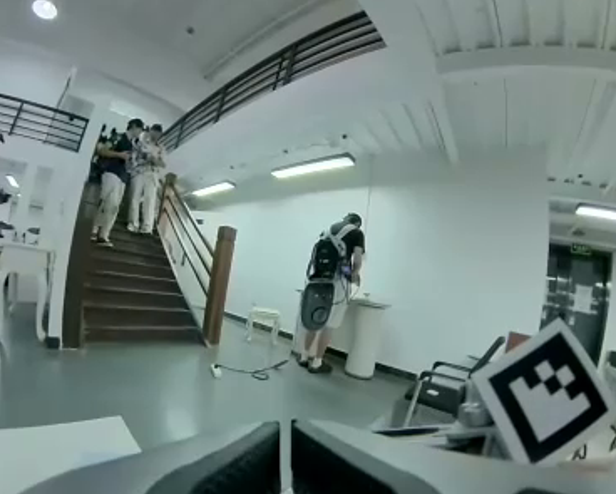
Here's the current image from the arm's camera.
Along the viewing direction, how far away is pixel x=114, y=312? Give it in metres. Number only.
1.874
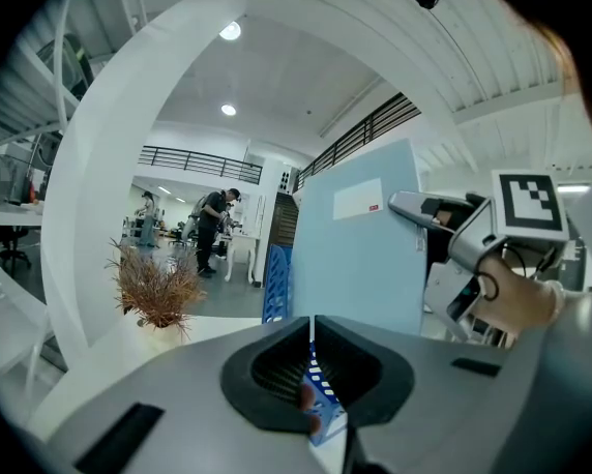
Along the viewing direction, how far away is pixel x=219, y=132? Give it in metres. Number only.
5.604
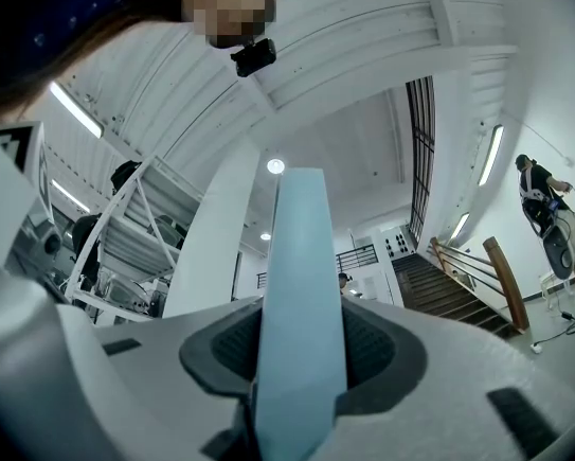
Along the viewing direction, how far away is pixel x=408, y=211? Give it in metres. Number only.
5.785
